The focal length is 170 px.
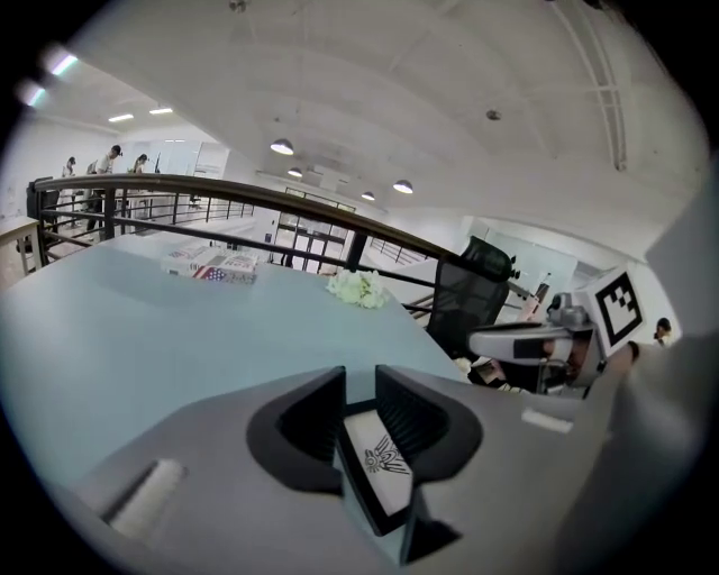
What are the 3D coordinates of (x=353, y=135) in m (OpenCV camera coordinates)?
(-0.234, -3.909, 3.602)

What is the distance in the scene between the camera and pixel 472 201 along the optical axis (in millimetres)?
3190

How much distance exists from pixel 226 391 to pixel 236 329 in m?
0.12

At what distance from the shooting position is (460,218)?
3884 mm

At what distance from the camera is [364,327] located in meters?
0.40

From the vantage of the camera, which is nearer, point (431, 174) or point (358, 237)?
point (358, 237)

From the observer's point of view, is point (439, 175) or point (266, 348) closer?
point (266, 348)

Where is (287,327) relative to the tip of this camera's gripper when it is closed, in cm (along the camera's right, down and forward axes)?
(-15.4, 3.2, 19.7)

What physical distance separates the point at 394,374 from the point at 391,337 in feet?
1.05

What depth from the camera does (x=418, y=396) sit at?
0.07m

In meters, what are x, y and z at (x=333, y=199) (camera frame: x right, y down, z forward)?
(-1.109, -3.220, 6.009)

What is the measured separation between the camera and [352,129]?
338.9 cm

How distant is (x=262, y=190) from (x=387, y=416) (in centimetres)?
75.5

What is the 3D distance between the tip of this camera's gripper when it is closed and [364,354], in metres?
0.22

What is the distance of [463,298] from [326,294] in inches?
28.63

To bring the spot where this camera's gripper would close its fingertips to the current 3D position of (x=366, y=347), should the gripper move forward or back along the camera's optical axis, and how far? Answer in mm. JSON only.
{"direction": "forward", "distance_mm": 224}

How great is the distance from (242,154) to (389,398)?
6499mm

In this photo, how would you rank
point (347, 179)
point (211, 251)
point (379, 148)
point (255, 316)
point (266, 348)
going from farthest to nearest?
point (347, 179) → point (379, 148) → point (211, 251) → point (255, 316) → point (266, 348)

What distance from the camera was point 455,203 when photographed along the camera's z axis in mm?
3642

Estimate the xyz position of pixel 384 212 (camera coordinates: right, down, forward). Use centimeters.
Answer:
(85.7, -269.9, 612.1)

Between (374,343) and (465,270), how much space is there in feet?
2.40

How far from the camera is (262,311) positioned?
1.055 ft

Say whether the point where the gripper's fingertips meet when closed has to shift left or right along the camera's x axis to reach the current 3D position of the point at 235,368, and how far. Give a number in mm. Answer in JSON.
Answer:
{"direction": "left", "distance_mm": 182}

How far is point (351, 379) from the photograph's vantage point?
9.69 inches

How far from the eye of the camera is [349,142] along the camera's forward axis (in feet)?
12.78

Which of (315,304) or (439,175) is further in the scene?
(439,175)

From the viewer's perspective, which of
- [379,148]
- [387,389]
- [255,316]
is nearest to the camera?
[387,389]
